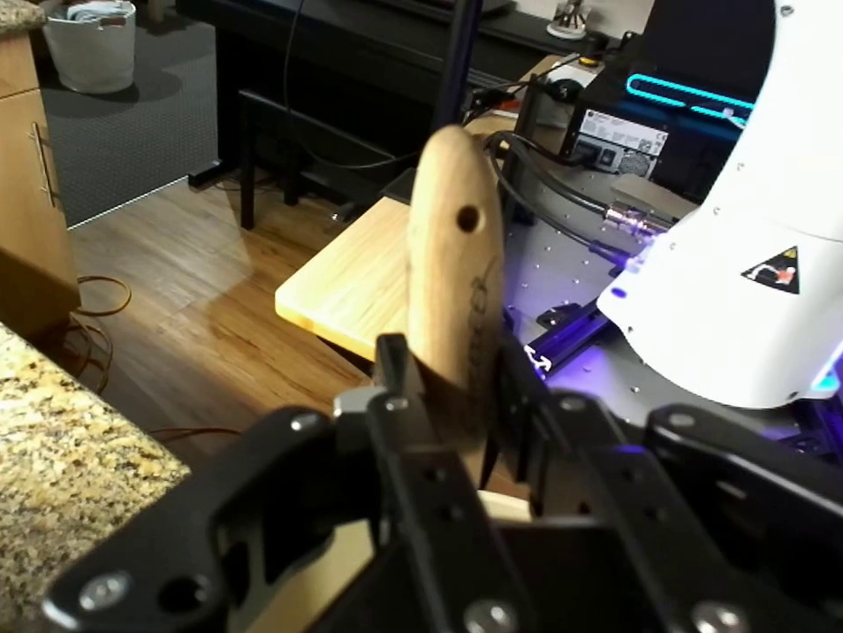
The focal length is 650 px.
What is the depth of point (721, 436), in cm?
11.5
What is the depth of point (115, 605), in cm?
8.0
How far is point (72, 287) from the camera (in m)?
1.675
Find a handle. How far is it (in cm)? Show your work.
Position in the image: (455, 231)
Edge pixels: (407, 304), (501, 304)
Size in the image = 501 - 407 = 94 px
Real size ≈ 2.1 cm
Depth = focal length * real size / size in the image = 650 * 2.1 / 94 = 14.5 cm
